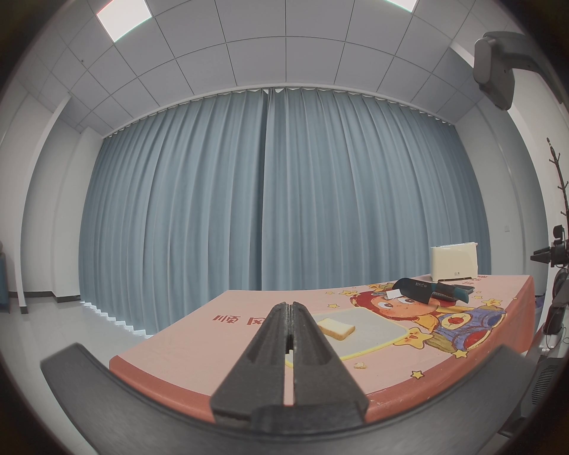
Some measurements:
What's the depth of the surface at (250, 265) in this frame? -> about 115 centimetres
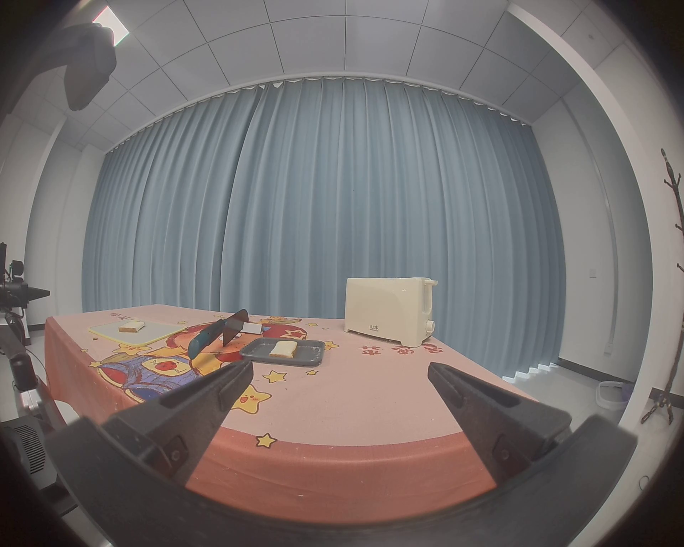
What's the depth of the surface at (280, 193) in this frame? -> about 122 centimetres
